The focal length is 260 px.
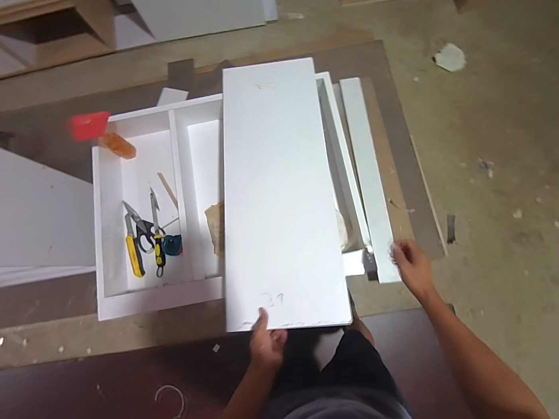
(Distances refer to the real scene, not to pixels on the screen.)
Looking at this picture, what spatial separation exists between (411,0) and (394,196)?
4.171 ft

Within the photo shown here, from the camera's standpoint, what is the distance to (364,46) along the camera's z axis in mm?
1510

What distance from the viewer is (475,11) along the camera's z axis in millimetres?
1550

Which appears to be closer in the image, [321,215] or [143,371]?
[321,215]

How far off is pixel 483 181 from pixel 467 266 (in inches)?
17.73

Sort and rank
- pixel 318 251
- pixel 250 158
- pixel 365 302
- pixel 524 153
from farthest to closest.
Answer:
pixel 524 153, pixel 365 302, pixel 250 158, pixel 318 251

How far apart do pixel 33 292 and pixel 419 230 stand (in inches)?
75.24

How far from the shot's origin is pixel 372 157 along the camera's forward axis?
134.1cm

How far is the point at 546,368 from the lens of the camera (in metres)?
1.249

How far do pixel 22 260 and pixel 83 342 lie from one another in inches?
32.55

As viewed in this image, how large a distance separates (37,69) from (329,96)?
2162 millimetres

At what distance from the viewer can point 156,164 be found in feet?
3.025

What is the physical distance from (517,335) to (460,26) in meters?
1.740

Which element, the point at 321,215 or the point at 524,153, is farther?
the point at 524,153

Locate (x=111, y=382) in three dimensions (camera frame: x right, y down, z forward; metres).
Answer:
(-0.837, 0.863, 1.307)

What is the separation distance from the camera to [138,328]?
4.410ft

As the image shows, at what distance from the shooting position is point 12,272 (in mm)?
933

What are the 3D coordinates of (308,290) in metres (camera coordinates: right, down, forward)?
(0.071, 0.197, 0.641)

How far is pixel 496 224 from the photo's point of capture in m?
1.349

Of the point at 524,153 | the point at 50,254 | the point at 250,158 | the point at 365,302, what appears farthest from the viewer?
the point at 524,153

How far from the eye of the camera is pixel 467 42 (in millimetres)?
1590

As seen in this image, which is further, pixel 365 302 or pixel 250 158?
pixel 365 302

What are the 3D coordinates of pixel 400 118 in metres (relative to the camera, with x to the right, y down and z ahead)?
(0.654, -0.491, 1.413)
